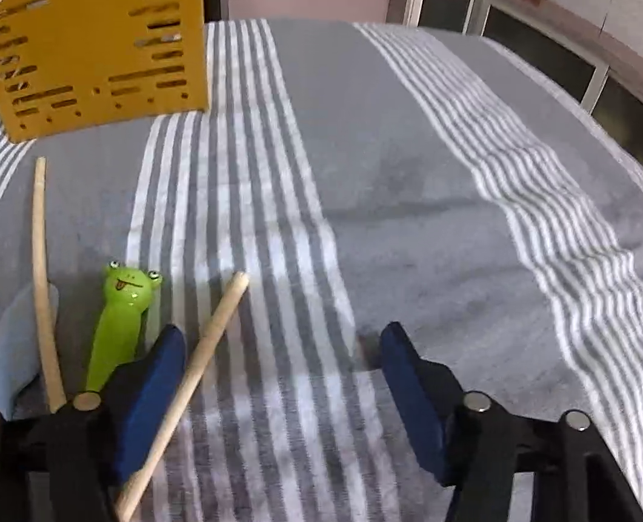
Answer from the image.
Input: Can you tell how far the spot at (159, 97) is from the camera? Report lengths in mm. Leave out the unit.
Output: 205
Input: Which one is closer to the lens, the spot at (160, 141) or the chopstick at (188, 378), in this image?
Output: chopstick at (188, 378)
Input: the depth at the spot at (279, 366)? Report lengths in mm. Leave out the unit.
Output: 126
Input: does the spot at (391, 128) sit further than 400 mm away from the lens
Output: No.
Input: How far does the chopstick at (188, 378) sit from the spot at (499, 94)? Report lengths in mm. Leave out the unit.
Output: 312
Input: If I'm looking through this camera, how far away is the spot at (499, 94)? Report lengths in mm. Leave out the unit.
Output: 273
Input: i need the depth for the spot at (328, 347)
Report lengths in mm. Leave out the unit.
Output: 132
